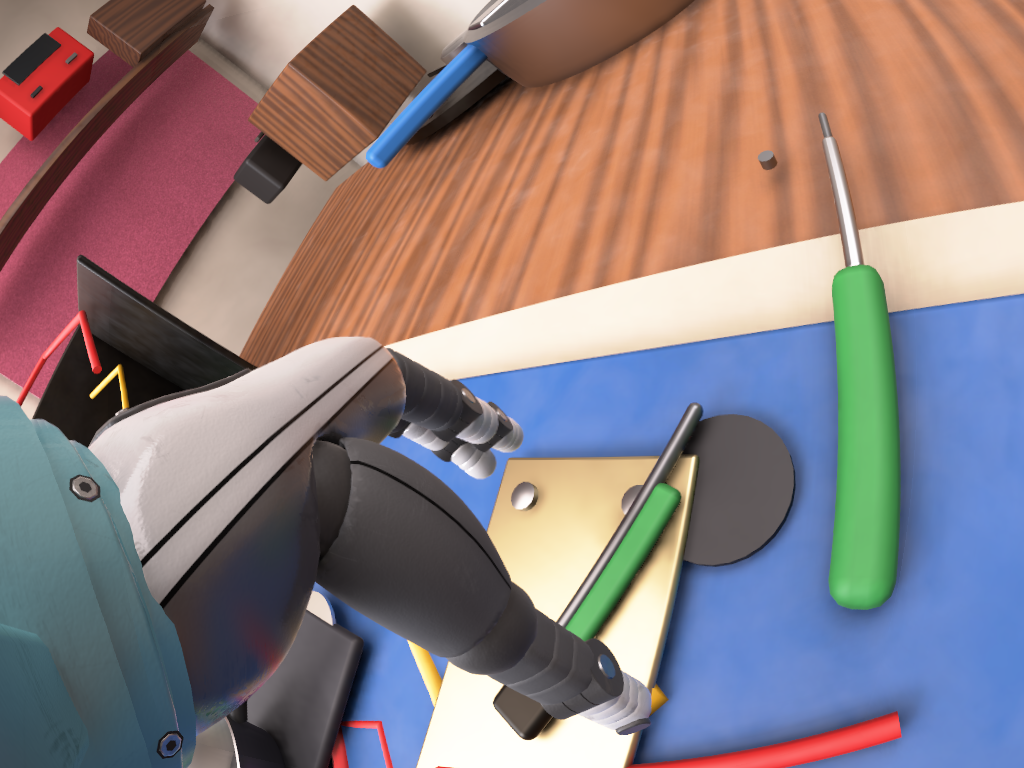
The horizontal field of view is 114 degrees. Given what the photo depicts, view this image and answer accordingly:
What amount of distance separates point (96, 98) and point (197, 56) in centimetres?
54.9

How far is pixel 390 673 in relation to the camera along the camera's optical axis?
0.284 meters

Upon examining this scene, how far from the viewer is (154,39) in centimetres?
118.4

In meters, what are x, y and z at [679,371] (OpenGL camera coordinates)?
(0.087, 0.007, -0.259)

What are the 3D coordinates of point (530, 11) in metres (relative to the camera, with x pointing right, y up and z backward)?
(0.024, 0.475, -0.538)

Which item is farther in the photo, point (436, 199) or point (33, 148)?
point (33, 148)

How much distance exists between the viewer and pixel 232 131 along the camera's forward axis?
1.756m

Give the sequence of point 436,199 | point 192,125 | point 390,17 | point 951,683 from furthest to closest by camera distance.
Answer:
point 192,125 > point 390,17 > point 436,199 > point 951,683

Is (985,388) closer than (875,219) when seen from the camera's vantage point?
Yes

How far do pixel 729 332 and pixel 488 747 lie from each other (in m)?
0.255

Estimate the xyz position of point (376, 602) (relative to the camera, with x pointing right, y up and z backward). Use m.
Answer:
(-0.024, -0.038, -0.082)

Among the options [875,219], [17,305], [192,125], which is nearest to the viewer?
[875,219]

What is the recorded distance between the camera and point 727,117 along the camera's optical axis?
37.2 centimetres

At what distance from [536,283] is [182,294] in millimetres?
1793

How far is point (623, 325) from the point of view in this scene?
335mm

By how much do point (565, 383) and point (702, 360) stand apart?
0.089 m

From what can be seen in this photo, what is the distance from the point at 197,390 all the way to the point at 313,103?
154.0cm

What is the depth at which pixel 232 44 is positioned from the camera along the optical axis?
1700mm

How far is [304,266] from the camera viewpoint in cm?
109.9

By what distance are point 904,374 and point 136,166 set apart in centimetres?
219.7

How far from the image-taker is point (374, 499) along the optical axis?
0.081 meters

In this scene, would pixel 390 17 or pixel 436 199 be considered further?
pixel 390 17

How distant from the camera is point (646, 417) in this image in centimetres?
26.0
